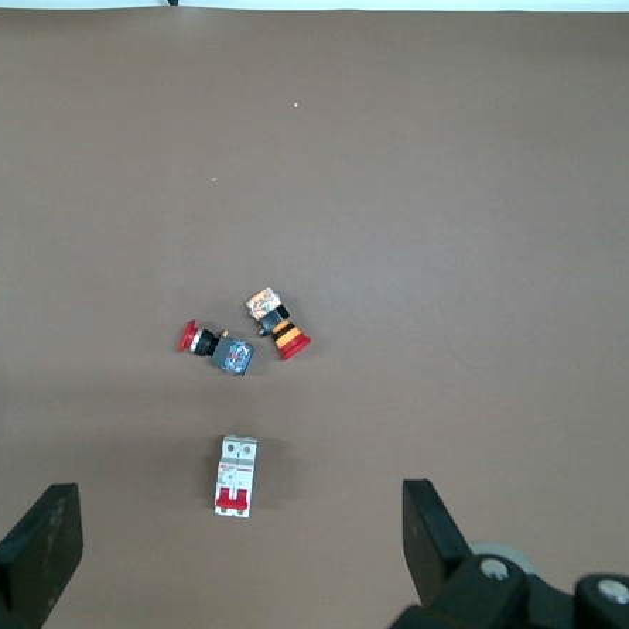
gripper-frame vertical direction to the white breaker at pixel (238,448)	down
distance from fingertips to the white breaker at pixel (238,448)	16.6 in
